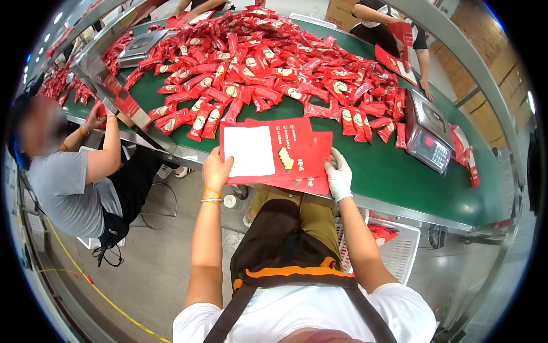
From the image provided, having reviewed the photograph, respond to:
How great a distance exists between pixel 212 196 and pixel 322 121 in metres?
0.45

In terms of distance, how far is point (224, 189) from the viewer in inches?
43.46

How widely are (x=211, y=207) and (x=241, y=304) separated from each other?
9.27 inches

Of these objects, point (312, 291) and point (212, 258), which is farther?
point (212, 258)

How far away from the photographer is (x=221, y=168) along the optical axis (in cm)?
43.3

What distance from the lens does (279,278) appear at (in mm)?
283

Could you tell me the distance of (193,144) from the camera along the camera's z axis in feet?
1.73

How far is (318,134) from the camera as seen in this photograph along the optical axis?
55.2 centimetres

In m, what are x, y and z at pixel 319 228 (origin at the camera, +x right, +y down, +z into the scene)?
(0.161, 0.200, 0.577)

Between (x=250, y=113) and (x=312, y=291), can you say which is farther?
(x=250, y=113)

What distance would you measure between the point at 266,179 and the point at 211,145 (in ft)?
0.68

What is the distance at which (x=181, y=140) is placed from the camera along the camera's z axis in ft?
1.74

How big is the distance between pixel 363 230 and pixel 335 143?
0.31 meters

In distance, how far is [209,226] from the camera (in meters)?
0.38

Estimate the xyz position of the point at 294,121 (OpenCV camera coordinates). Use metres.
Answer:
(0.071, -0.165, 0.565)

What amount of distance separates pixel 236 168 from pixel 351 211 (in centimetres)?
34.4

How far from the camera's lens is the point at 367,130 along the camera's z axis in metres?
0.55

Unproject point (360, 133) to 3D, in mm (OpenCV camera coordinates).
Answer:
(316, -136, 567)

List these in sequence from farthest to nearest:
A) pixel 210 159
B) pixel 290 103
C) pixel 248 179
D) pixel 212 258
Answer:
pixel 290 103 → pixel 248 179 → pixel 210 159 → pixel 212 258

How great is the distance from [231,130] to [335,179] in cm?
34.4

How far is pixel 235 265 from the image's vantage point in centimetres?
43.6

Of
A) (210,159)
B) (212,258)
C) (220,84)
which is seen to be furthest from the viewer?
(220,84)

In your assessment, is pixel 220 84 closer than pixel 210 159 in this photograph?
No
